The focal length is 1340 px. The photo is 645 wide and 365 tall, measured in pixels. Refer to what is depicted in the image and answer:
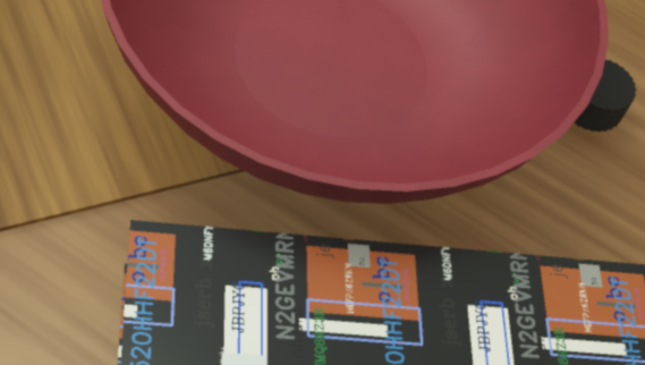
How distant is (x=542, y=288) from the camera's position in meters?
0.454

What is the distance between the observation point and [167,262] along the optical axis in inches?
17.00

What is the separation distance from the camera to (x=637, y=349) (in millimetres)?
448

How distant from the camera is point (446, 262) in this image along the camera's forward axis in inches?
17.83

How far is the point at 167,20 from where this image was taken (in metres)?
0.507

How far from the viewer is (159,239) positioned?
0.436 m

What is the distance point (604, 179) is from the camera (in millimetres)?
525

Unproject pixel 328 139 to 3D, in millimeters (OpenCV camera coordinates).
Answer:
(2, -16, 501)

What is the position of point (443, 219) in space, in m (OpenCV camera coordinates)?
(0.045, 0.014, 0.499)

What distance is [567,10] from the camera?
51.8 centimetres

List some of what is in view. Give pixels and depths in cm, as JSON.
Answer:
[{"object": "bowl", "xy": [361, 50], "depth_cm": 53.0}]
